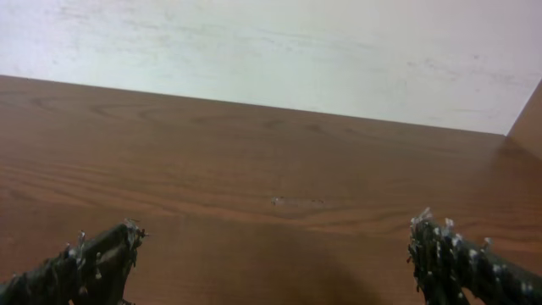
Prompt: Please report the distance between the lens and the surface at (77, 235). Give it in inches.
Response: about 11.1 in

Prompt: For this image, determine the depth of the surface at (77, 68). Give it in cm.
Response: about 58.6 cm

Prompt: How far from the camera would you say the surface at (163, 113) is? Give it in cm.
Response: about 53.3 cm

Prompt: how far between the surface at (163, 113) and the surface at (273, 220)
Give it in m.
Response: about 0.331 m

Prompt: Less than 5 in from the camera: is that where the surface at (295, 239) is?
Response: no

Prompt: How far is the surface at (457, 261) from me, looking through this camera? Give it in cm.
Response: about 7.1 cm

